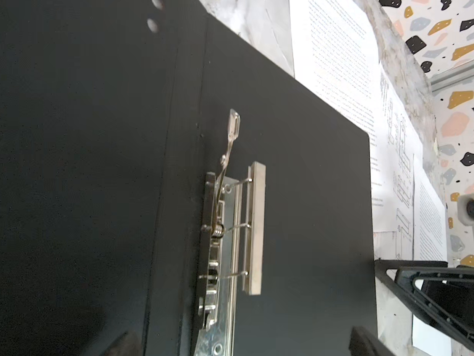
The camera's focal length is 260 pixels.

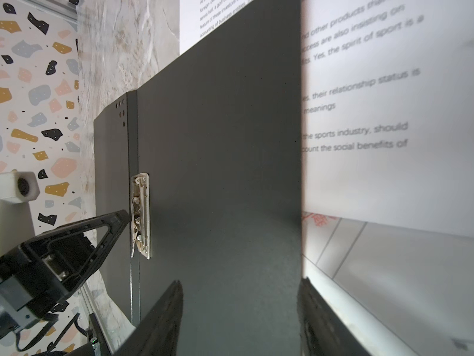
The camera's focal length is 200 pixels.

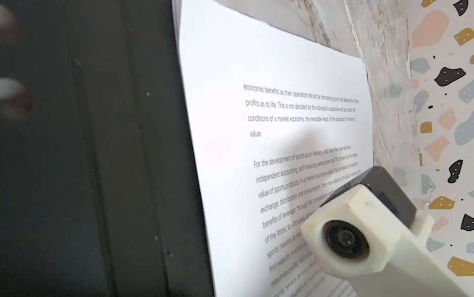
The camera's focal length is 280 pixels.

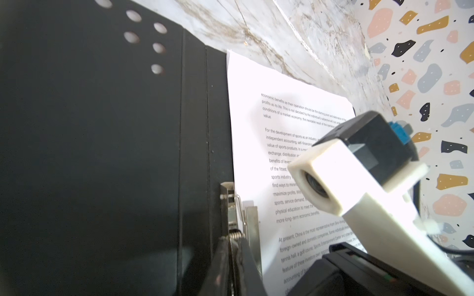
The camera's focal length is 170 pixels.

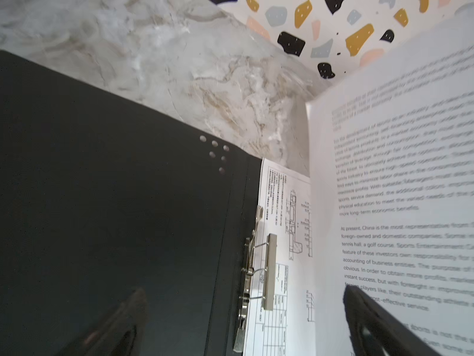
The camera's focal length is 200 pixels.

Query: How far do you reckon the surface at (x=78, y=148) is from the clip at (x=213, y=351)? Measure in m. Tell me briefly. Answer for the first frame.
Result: Around 0.114 m, point to point.
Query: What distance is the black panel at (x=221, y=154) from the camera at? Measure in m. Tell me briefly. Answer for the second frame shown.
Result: 0.150 m from the camera.
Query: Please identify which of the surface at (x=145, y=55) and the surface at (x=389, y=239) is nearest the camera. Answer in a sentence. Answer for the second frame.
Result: The surface at (x=389, y=239) is in front.
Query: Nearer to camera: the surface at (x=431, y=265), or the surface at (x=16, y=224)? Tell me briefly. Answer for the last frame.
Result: Going with the surface at (x=431, y=265).
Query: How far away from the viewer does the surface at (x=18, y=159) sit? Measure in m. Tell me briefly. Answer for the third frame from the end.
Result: About 0.057 m.
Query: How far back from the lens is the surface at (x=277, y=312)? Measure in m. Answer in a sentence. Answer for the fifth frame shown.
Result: The surface at (x=277, y=312) sits about 0.208 m away.
